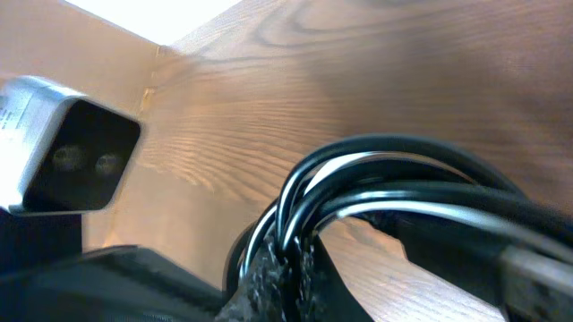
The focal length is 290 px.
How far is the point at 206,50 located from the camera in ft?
1.949

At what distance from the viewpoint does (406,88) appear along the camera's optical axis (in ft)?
0.806

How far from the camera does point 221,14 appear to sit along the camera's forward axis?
581mm

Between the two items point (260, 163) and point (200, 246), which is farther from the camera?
point (200, 246)

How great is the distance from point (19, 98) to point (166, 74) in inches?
29.00

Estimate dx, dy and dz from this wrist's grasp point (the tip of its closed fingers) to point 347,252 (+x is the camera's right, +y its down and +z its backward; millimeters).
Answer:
(56, 46, -157)

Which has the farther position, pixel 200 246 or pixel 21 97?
pixel 200 246

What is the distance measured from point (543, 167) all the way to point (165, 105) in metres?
0.709

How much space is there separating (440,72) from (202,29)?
0.557 m

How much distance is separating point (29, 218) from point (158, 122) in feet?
2.197

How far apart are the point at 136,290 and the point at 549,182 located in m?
0.216

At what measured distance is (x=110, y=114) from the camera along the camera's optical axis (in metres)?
0.107

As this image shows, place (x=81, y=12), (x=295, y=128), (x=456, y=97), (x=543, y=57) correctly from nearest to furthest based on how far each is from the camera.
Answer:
(x=543, y=57)
(x=456, y=97)
(x=295, y=128)
(x=81, y=12)

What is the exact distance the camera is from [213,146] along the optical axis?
47.7cm

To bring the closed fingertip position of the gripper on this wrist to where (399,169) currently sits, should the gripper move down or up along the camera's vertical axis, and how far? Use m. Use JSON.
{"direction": "up", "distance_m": 0.032}

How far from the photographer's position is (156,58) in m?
0.845

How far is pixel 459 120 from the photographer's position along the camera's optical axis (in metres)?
0.209

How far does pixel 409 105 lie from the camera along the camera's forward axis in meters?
0.240

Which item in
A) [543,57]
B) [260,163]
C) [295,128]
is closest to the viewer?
[543,57]

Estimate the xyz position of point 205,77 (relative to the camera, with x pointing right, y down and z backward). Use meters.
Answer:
(-0.153, -0.161, -0.567)

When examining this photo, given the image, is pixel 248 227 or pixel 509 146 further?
pixel 248 227

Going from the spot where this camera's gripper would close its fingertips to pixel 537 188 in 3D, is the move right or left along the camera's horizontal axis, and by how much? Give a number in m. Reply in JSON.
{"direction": "right", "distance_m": 0.149}

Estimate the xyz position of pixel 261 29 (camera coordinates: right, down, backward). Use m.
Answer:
(-0.034, -0.201, -0.449)

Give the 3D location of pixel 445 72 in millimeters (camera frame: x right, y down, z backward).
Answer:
(126, -68, -225)

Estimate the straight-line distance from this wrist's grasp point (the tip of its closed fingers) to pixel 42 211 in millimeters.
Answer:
83

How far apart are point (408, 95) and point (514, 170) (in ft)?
0.316

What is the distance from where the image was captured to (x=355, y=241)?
24.8 centimetres
